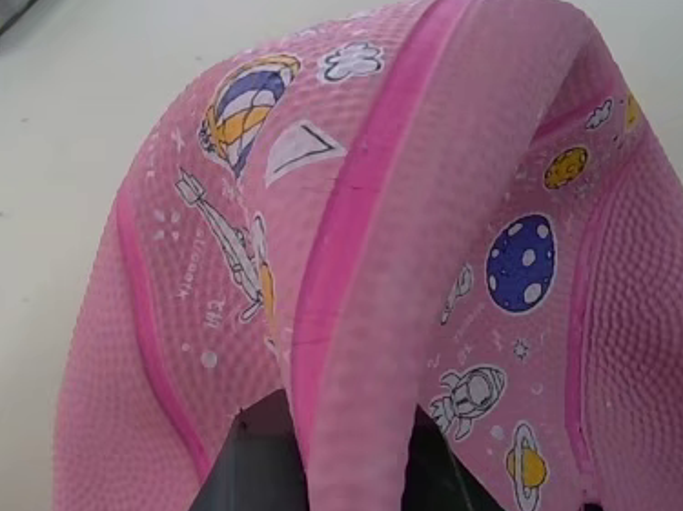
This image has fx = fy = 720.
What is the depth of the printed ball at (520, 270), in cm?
13.8
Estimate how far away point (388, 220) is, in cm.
6.7
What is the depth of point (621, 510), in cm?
14.5
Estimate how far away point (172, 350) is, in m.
0.123
